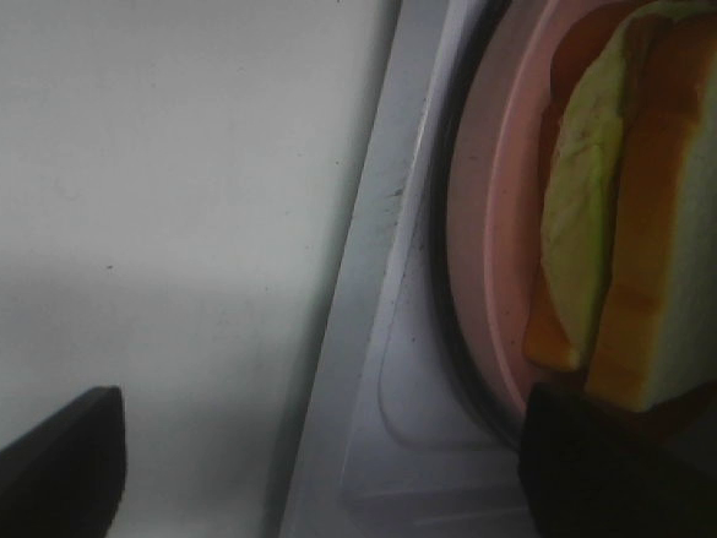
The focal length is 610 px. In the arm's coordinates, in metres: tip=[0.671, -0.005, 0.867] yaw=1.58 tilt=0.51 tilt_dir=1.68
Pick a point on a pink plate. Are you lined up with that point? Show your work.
Pink plate: at (492, 193)
Spot straight below the gripper: (156, 266)
Error right in the picture ≈ 0.082 m
Error up in the picture ≈ 0.032 m
Picture right, in the arm's axes = (cos(yaw), sin(yaw)) = (cos(1.58), sin(1.58)) = (-0.009, 1.000)
Picture up, in the arm's axes = (-sin(yaw), cos(yaw)) = (-1.000, -0.009)
Move = error right * picture right + error up * picture up = 0.082 * (-0.009, 1.000) + 0.032 * (-1.000, -0.009) = (-0.033, 0.082) m
New position = tip + move = (0.671, -0.005) + (-0.033, 0.082) = (0.638, 0.077) m
Distance to move = sqrt((-0.033)^2 + 0.082^2) = 0.088 m
Lined up (within 0.02 m)? 0.088 >= 0.02, so no
